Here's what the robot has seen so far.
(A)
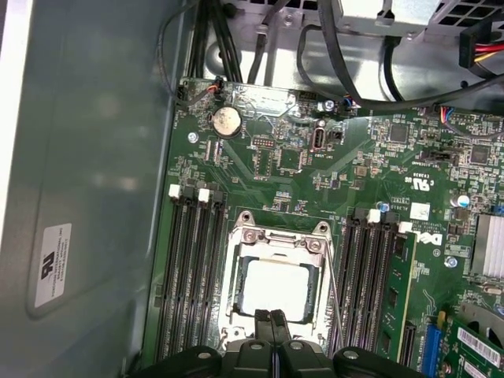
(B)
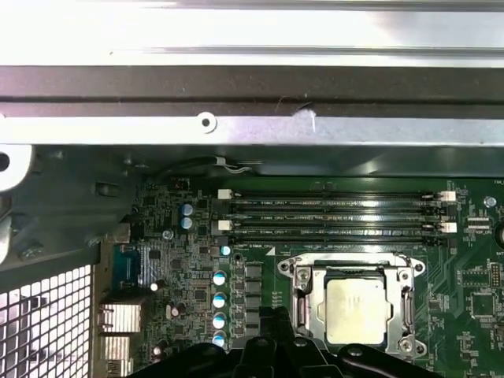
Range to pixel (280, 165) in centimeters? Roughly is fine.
19cm
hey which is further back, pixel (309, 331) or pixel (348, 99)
pixel (309, 331)
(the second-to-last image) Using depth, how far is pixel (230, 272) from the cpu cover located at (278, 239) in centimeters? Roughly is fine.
4cm
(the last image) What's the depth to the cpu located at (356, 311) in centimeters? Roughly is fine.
21cm
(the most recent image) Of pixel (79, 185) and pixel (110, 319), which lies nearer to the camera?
pixel (79, 185)
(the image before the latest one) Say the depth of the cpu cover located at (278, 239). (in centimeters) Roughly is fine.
22cm
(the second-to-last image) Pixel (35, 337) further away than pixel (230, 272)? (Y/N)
N
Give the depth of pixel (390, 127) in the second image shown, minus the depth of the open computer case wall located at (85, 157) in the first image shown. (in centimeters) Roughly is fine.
-6cm
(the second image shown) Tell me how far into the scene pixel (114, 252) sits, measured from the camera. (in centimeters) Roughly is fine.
21cm
